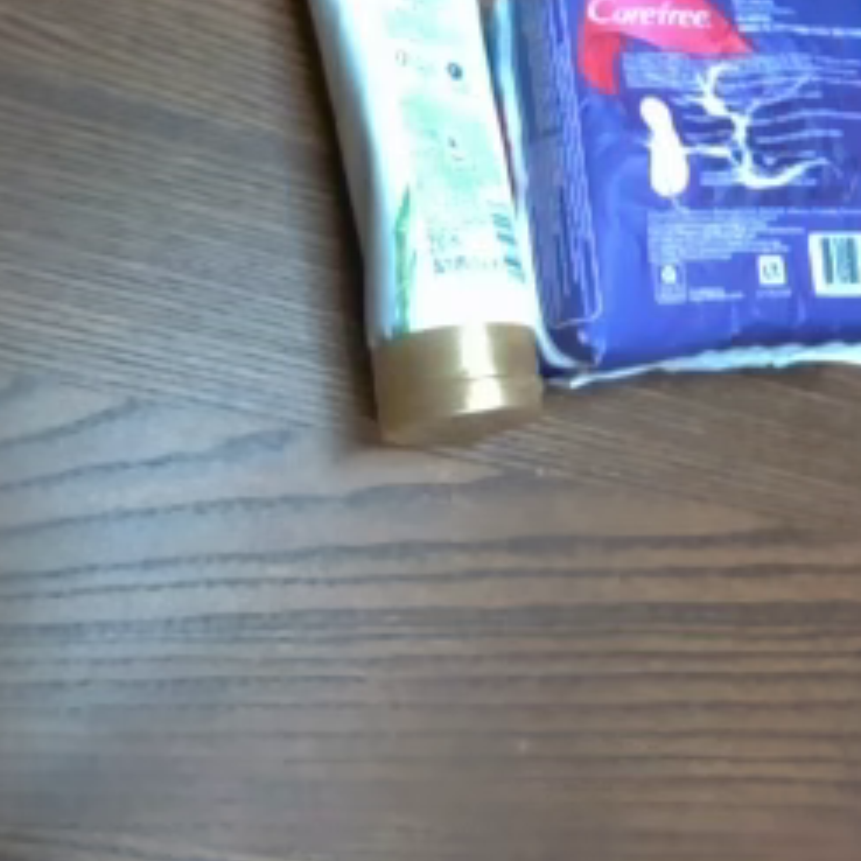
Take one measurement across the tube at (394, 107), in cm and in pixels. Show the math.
Actual size ≈ 4.9 cm
Edge pixels: (336, 118), (491, 89)
Size in the image = sqrt((491 - 336)^2 + (118 - 89)^2) = 158 px
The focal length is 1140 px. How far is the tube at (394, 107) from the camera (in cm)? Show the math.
Distance from the camera = focal length * actual size / size in the image = 1140 * 4.9 / 158 = 35.4 cm
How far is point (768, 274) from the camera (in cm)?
33.2
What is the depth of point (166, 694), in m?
0.32
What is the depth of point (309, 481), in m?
0.34
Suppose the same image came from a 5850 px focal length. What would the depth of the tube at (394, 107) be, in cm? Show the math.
Distance from the camera = focal length * actual size / size in the image = 5850 * 4.9 / 158 = 181.4 cm
